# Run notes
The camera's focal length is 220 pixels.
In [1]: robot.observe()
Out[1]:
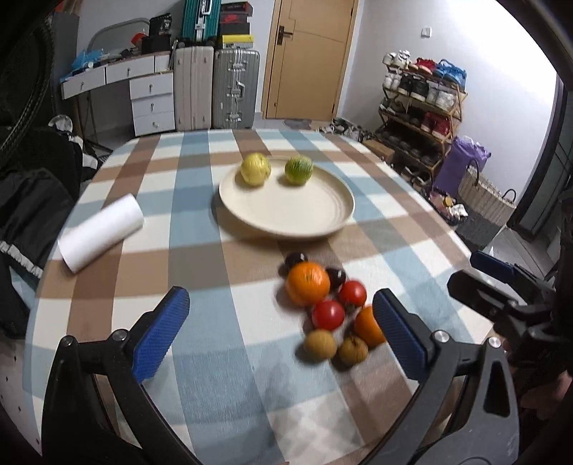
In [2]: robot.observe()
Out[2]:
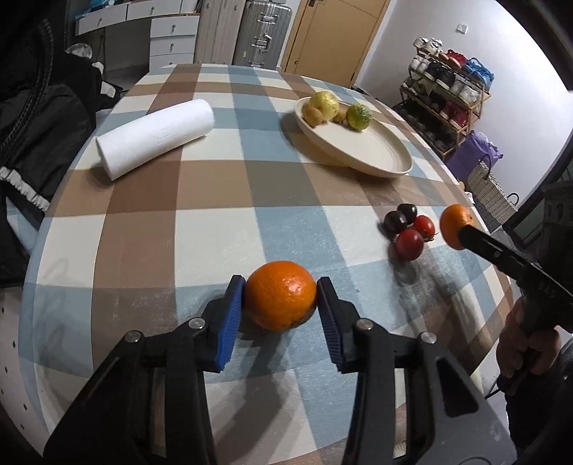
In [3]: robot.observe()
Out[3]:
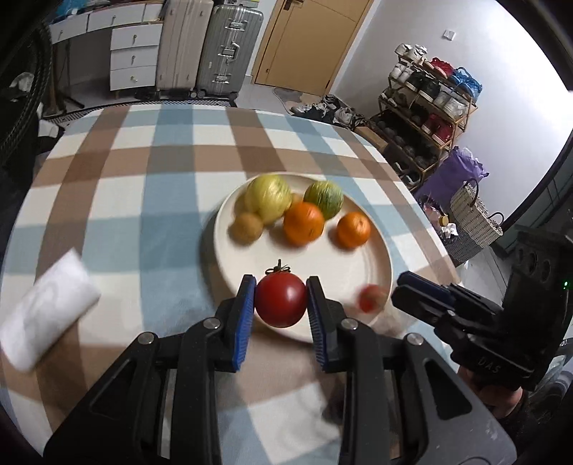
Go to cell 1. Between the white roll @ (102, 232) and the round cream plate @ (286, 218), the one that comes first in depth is the white roll.
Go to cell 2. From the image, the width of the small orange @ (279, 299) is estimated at 1.5 in.
